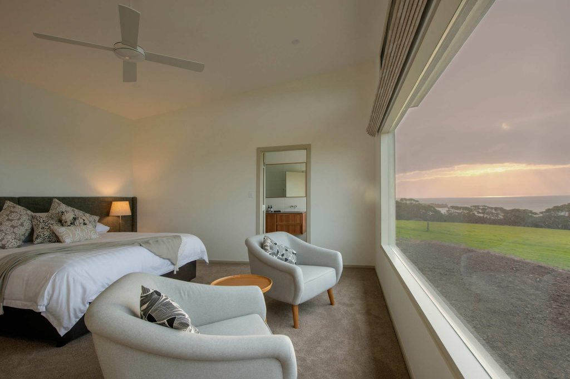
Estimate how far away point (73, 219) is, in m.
3.619
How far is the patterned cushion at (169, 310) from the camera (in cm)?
113.9
